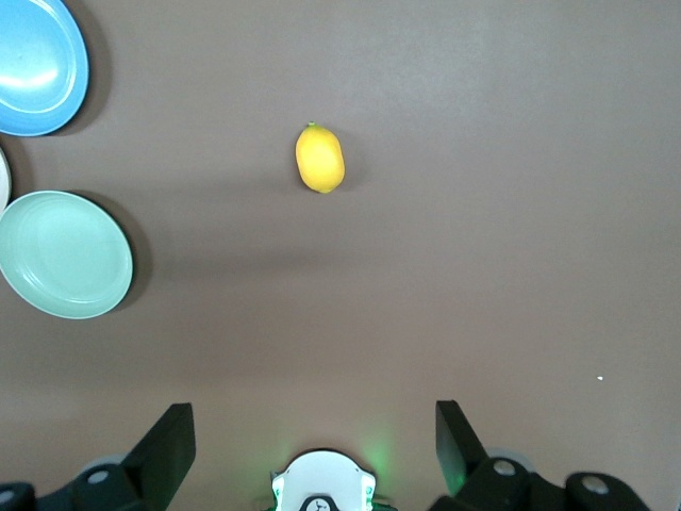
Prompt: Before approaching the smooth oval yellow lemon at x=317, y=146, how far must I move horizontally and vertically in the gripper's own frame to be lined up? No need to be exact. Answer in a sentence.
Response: The sideways and vertical offset from the gripper's axis to the smooth oval yellow lemon at x=317, y=146 is 2 cm left and 16 cm up.

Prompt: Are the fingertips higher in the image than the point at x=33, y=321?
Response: No.

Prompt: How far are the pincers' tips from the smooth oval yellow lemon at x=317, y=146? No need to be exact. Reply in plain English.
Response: Straight-line range from the fingertips to the smooth oval yellow lemon at x=317, y=146: 40 cm.

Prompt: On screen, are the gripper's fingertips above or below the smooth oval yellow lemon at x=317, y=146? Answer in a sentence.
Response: The gripper's fingertips appear below the smooth oval yellow lemon at x=317, y=146 in the photo.

